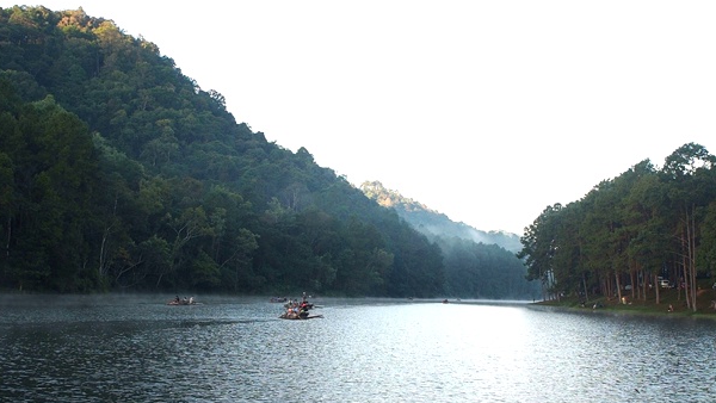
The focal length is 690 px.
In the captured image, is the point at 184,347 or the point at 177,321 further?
the point at 177,321

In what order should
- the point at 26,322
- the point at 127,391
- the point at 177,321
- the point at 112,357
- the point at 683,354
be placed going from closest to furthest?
1. the point at 127,391
2. the point at 112,357
3. the point at 683,354
4. the point at 26,322
5. the point at 177,321

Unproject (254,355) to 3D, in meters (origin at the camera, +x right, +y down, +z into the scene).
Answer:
(-6.15, 9.21, 41.19)

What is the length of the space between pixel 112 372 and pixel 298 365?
9.90 meters

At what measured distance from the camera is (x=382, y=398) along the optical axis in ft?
93.5

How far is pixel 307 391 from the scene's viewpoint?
2945cm

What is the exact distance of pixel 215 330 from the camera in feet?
190

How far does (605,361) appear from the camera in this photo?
42.2 m

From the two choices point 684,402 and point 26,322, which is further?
point 26,322

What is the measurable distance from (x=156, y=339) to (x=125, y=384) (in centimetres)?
1958

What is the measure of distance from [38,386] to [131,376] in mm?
4603

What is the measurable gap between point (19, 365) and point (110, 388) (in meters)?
7.20

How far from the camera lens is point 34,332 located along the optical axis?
158 ft

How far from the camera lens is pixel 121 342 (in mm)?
44598

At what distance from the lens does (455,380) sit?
33922 millimetres

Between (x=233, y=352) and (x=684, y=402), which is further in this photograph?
(x=233, y=352)

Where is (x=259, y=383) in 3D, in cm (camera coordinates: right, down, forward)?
(-443, 819, 3112)

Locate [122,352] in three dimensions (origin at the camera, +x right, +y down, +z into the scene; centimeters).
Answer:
(-1347, 863, 3961)

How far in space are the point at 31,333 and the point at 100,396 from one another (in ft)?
80.0

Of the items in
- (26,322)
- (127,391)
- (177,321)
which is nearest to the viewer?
(127,391)

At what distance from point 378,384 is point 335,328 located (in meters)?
36.2

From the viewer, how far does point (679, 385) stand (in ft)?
108

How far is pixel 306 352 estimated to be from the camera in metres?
44.4
